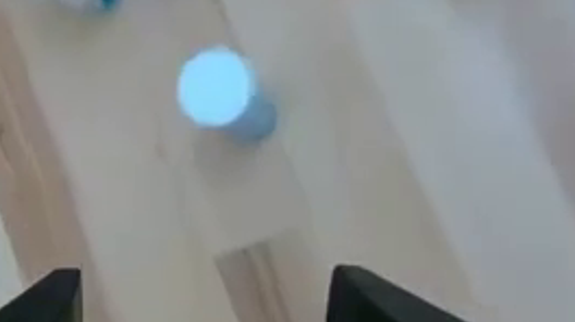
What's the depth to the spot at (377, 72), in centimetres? Its depth is about 29.3 cm.
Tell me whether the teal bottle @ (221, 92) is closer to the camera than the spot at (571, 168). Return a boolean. true
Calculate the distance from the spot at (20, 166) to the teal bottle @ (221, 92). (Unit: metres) The distance is about 0.128 m.
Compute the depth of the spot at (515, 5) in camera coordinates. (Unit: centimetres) 28.8 cm.
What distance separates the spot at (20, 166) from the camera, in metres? Roughly 0.313 m.
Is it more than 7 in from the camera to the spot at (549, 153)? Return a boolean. true
